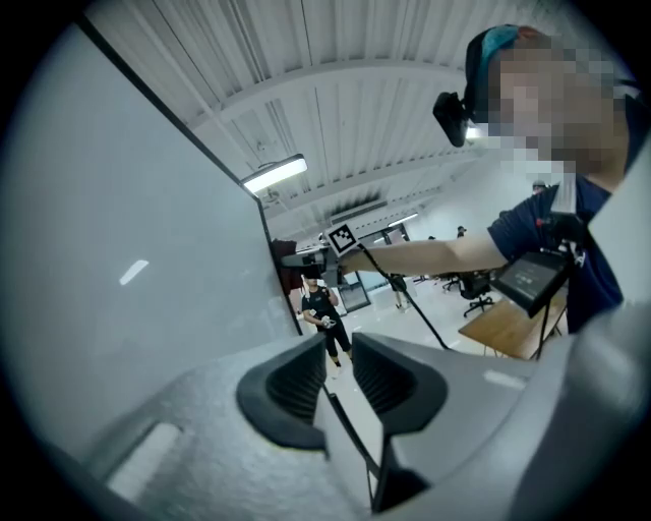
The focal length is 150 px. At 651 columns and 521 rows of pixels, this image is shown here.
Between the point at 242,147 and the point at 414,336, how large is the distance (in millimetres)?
3335

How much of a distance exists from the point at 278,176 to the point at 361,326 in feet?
10.677

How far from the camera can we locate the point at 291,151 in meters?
1.569

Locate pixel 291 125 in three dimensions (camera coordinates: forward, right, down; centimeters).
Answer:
(124.6, -41.6, -136.1)

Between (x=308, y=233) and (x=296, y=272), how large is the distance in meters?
3.374

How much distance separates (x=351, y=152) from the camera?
1840 mm

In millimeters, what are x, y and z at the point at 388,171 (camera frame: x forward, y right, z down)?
(2347, 946, -1513)

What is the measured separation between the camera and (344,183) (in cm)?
243.7

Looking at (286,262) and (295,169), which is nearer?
(286,262)

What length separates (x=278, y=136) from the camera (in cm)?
131.6

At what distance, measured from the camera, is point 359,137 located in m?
1.612

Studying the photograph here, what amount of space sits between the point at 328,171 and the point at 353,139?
1.998ft

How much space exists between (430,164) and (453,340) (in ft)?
9.214

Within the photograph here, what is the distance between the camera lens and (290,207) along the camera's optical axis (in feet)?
7.834

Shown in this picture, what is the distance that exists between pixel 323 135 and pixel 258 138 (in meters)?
0.711

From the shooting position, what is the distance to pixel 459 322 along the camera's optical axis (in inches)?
70.81

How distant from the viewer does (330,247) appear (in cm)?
34.6

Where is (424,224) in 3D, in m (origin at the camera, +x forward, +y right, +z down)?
(3.760, 2.482, -0.961)

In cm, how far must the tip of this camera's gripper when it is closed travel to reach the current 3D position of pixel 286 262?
27.6

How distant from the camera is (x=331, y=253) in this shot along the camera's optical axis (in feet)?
1.147

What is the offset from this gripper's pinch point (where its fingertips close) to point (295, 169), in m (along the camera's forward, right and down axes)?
(0.666, -0.214, -0.558)
